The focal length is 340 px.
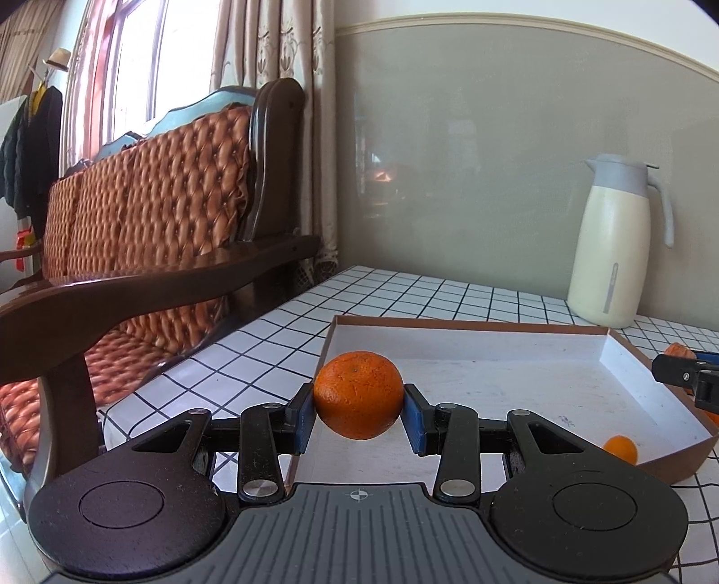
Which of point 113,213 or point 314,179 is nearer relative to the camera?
point 314,179

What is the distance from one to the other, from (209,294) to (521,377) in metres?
0.398

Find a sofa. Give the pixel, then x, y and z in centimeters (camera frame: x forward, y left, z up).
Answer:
(148, 216), at (68.0, 51.2, 22.9)

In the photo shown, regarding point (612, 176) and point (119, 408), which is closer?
point (119, 408)

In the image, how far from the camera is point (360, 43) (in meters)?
0.566

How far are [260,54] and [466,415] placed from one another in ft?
2.688

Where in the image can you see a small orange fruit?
(621,449)

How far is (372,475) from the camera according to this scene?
8.17 inches

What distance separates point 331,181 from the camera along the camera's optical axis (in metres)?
0.672

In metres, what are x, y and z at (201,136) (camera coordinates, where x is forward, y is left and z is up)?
(0.595, 0.338, 0.373)

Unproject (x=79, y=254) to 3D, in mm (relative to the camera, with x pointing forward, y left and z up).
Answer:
(884, 1007, 204)

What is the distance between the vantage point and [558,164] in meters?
0.504

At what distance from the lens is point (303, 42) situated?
0.548m

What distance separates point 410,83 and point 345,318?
53.3 cm

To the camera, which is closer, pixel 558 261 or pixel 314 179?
pixel 558 261

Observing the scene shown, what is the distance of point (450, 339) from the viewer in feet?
1.112

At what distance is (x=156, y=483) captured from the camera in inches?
2.16

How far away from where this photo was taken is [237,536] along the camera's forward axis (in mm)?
45

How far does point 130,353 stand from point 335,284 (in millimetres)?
500
